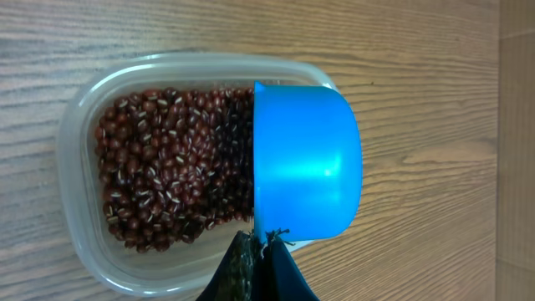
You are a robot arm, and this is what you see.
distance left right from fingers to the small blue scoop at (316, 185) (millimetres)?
21 millimetres right
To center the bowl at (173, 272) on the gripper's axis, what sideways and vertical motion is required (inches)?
2.8 inches left; 3.9 inches down
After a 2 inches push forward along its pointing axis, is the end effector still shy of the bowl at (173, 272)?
Yes
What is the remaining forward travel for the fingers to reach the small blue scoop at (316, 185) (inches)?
Around 1.0 inches
